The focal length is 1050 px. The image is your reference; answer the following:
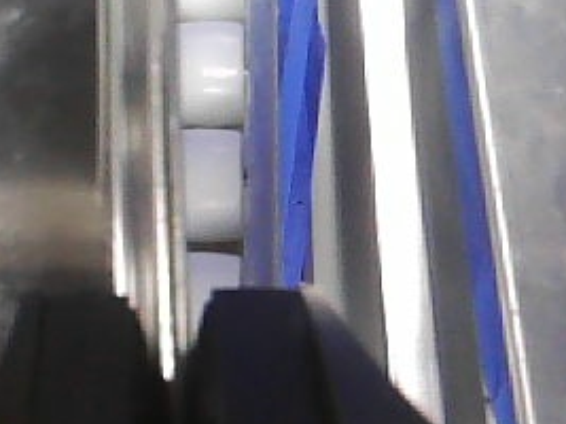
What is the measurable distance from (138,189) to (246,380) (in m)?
0.08

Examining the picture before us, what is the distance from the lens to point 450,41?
26.6 cm

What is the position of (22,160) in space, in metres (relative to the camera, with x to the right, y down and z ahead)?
(-0.046, -0.009, 0.183)

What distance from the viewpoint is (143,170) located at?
17.2 cm

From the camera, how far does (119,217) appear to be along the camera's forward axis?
0.574 feet

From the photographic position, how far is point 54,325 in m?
0.11

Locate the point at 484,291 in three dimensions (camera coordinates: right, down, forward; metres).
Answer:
(0.043, 0.017, 0.238)

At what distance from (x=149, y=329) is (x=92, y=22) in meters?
0.09

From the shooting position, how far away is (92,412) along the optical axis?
94 mm

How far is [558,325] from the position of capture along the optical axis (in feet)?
0.74

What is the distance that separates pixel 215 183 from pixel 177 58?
13.3 centimetres

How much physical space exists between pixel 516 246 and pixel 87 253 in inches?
3.98

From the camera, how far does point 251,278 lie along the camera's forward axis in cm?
28.8

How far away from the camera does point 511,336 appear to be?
22.7 centimetres

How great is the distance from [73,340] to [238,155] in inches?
8.08

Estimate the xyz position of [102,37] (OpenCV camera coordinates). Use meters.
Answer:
(-0.032, -0.031, 0.186)

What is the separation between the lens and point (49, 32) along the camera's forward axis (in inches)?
7.38
